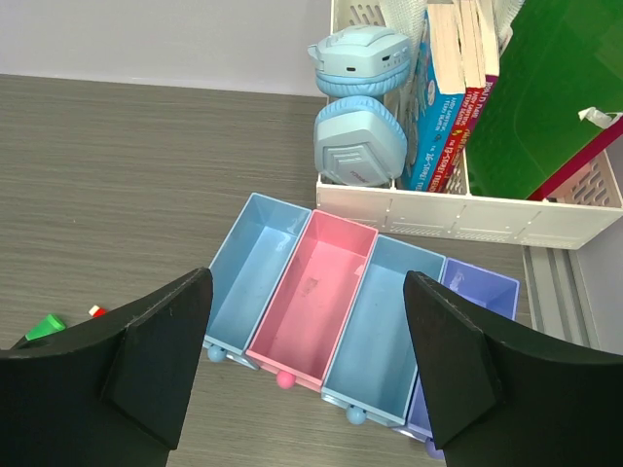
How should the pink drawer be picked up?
Grip its rim or knob
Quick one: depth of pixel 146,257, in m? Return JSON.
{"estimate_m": 0.474}
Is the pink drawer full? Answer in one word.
No
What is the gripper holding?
Nothing
